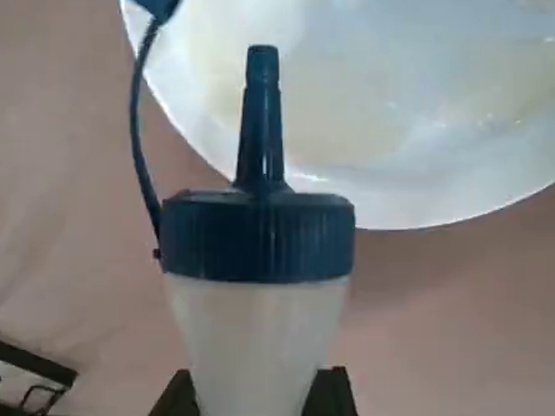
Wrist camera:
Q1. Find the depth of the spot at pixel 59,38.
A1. about 19.8 centimetres

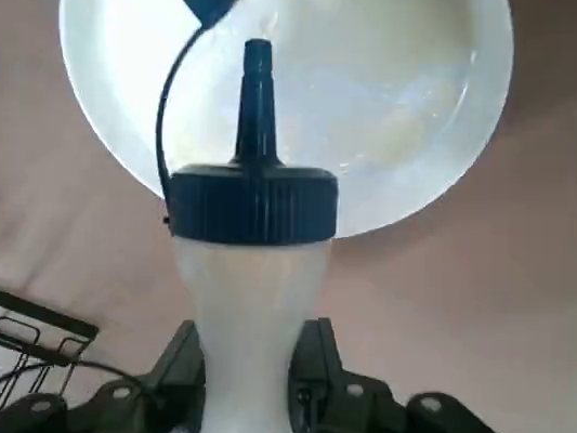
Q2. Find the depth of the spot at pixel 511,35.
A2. about 14.1 centimetres

